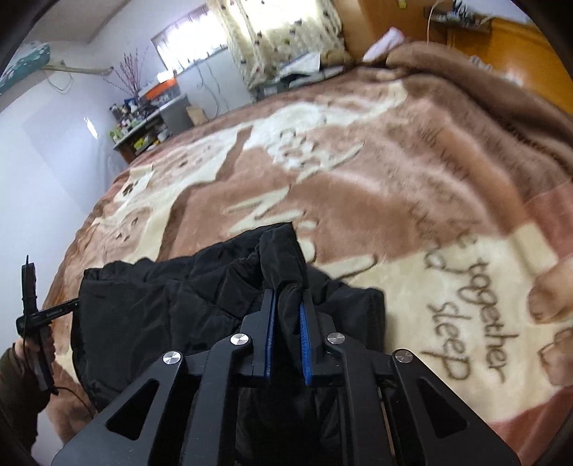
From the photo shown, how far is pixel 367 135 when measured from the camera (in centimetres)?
43.3

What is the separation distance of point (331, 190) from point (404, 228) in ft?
0.477

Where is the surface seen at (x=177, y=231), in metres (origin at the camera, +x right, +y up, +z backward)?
(-0.250, 0.023, -0.468)

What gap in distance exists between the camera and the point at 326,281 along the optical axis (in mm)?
228

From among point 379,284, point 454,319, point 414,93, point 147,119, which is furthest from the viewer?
point 147,119

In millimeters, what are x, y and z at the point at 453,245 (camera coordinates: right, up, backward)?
(208, -6, -213)

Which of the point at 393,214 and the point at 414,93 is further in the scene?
the point at 414,93

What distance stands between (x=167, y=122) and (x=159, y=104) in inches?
12.23

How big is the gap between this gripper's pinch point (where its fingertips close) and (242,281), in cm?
6.9

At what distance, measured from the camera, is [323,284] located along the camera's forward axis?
22.4cm

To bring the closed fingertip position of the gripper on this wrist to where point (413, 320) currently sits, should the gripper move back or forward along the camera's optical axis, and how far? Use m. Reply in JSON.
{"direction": "forward", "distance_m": 0.065}

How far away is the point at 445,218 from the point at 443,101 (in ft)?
1.009

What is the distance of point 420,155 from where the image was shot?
33.5cm

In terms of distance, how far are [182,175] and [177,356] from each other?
742mm

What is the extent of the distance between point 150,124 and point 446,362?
2.292 meters

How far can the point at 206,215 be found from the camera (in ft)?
1.497

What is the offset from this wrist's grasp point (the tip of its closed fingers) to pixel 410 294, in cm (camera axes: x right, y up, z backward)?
(13.9, -2.3, -8.2)

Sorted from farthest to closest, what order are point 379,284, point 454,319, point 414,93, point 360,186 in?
point 414,93 > point 360,186 > point 379,284 > point 454,319

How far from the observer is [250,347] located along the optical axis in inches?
2.96

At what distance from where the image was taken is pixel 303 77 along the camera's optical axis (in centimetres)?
121.4

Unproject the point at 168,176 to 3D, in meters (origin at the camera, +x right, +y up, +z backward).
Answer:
(-0.450, 0.252, -0.743)

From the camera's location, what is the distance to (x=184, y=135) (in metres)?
1.063

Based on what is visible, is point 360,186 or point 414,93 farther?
point 414,93

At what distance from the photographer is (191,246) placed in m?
0.416

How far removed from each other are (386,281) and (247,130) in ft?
2.343

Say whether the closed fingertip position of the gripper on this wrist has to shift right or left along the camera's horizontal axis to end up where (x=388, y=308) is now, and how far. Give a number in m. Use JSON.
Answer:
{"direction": "right", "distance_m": 0.113}

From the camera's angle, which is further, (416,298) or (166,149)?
(166,149)
